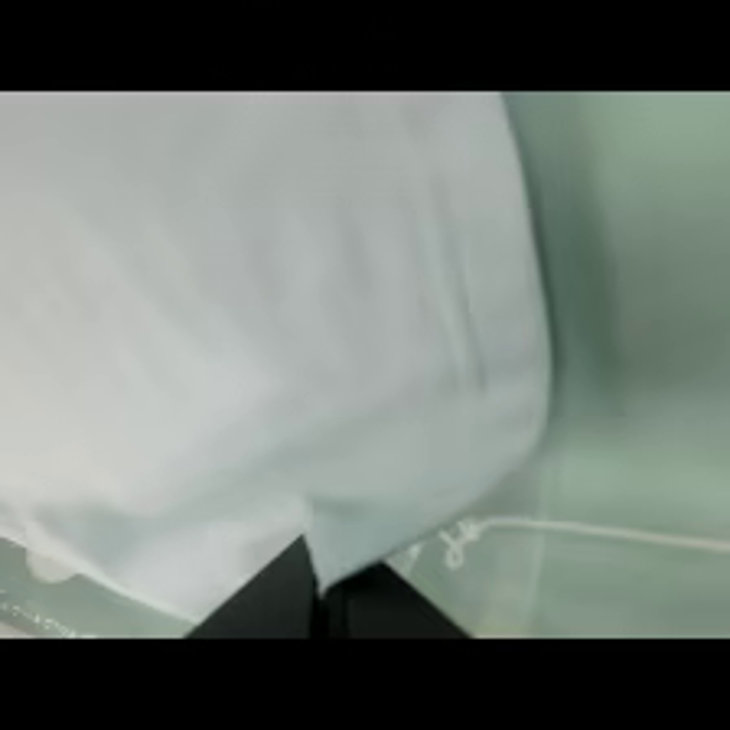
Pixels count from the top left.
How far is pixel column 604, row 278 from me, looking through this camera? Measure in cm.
That's 14.3 cm.
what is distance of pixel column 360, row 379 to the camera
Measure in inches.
7.5 in.
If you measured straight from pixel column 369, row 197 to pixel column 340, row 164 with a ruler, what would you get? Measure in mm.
Straight line: 9 mm.
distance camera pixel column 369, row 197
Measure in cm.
I'd estimate 16.2 cm.
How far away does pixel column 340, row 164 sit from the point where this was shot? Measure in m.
About 0.161 m from the camera.
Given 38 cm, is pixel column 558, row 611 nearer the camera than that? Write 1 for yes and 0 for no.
1
